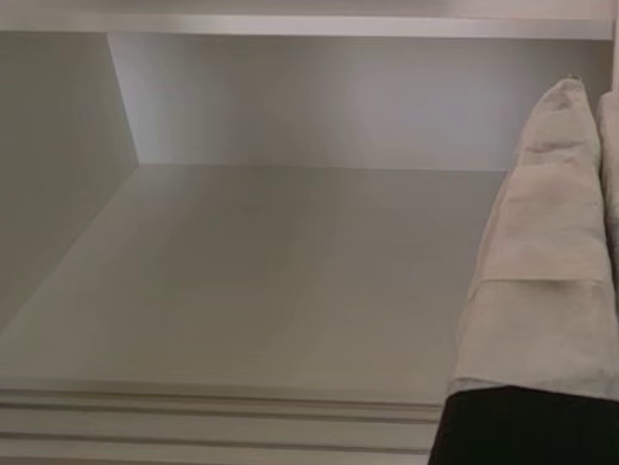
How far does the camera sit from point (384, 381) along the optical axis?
95.1cm

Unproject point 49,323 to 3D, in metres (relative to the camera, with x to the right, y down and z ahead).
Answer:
(-0.296, 0.105, 1.093)

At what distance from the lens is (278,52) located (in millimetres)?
1192

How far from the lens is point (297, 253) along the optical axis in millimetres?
1139

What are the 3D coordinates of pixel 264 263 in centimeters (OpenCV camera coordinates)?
(-5.2, 3.9, 113.0)

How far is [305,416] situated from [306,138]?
0.462 m

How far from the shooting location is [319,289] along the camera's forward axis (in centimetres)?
108.2

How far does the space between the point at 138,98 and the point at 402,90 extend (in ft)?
1.246

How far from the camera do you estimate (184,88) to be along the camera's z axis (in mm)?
1254

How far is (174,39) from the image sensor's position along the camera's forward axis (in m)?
1.204

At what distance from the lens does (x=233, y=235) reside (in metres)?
1.183

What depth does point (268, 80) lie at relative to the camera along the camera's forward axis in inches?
48.02

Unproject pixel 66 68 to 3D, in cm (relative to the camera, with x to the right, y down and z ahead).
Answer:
(-29.9, -21.1, 113.6)

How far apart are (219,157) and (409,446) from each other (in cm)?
58.0

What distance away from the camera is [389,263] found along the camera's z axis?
1095 millimetres

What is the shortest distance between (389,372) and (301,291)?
0.588 ft
